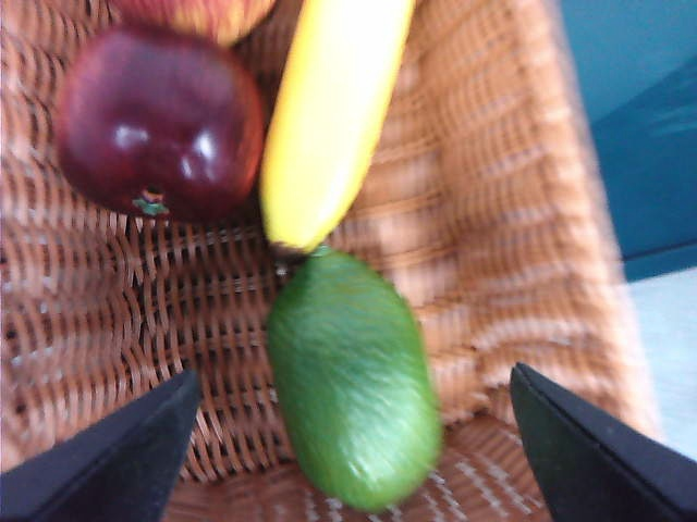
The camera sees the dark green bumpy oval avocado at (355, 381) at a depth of 14.7 centimeters.
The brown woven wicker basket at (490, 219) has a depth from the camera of 19.2 centimeters.
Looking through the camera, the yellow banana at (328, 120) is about 16.9 centimeters away.
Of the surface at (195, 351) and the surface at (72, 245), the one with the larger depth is the surface at (195, 351).
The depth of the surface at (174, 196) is 16.2 centimeters.
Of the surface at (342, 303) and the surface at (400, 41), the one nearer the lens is the surface at (342, 303).
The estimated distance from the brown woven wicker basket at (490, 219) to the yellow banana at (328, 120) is 7.3 centimeters.
